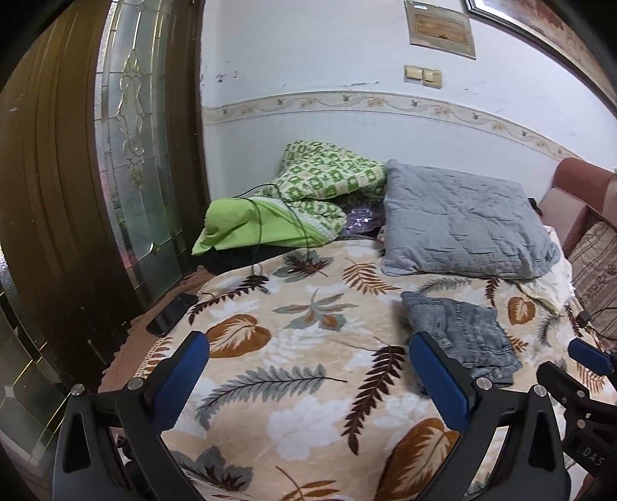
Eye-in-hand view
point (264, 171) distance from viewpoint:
1085 millimeters
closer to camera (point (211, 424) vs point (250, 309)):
point (211, 424)
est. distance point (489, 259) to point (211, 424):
769 millimeters
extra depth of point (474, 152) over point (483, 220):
209 millimeters
